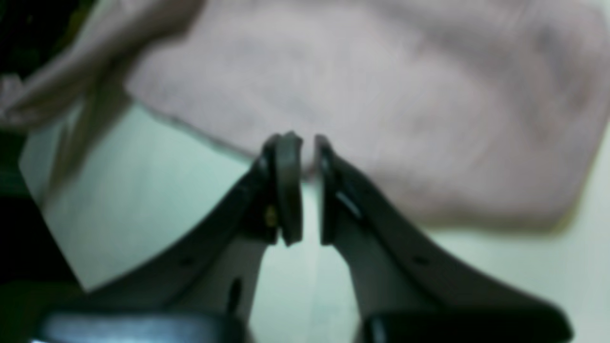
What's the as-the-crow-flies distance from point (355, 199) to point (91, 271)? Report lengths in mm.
The actual distance between point (355, 199) and point (91, 271) is close to 341 mm.
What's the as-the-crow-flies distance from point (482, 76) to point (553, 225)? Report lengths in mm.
The actual distance between point (482, 76) and point (553, 225) is close to 99 mm.
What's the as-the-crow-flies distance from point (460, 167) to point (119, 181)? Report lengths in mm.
The actual distance between point (460, 167) and point (119, 181) is close to 336 mm.
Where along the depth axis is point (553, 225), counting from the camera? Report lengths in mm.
The z-distance from the camera to point (553, 225) is 140 mm.
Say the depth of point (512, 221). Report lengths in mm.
The estimated depth of point (512, 221) from the camera is 148 mm.
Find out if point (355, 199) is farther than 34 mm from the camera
Yes
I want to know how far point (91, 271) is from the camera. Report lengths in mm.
The distance from the camera to point (91, 271) is 286 mm.
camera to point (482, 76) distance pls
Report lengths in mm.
The camera sees point (482, 76) at a depth of 171 mm.
